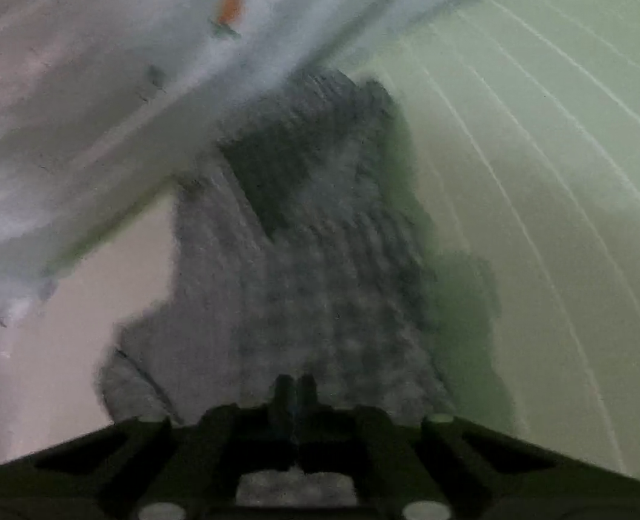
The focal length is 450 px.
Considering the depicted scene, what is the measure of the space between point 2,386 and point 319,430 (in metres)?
0.815

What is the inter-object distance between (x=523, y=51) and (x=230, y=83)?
0.339 metres

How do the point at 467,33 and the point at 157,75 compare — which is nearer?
the point at 467,33

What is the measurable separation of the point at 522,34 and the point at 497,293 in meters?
0.277

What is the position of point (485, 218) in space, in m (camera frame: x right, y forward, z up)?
(0.101, 0.263, 0.026)

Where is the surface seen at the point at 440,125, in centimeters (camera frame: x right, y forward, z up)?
(9.7, 34.3, 10.7)

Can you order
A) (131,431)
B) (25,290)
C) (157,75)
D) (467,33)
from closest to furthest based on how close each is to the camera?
(131,431) → (467,33) → (157,75) → (25,290)

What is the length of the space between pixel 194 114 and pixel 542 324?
480 millimetres

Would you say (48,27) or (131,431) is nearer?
(131,431)

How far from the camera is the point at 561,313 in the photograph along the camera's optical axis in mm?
198

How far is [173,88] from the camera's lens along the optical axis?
1.673 feet

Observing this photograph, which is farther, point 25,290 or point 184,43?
point 25,290

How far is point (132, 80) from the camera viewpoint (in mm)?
492

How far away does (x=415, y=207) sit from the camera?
307mm

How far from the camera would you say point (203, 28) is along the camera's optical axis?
1.526 feet

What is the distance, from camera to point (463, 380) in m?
0.209

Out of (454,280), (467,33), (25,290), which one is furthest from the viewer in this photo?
(25,290)

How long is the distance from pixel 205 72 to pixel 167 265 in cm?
23.5

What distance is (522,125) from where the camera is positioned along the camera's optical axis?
0.290m

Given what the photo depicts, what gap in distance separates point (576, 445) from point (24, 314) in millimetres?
907

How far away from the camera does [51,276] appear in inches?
27.96

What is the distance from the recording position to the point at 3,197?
1.855 feet

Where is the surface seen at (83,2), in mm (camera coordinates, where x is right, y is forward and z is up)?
(-270, 414, 302)
